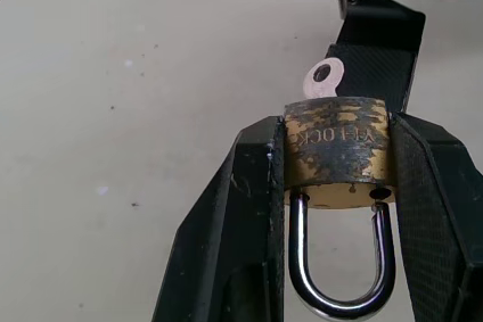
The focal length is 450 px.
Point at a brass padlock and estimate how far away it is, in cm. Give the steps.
Location: (337, 138)
Edges: (340, 97), (340, 208)
Apparent size = 208 - 97 = 111 px
Physical size ~ 2.5 cm
Depth = focal length * physical size / apparent size = 450 * 2.5 / 111 = 10.1 cm
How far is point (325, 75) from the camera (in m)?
0.14
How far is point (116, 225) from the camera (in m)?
0.20
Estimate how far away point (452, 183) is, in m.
0.07
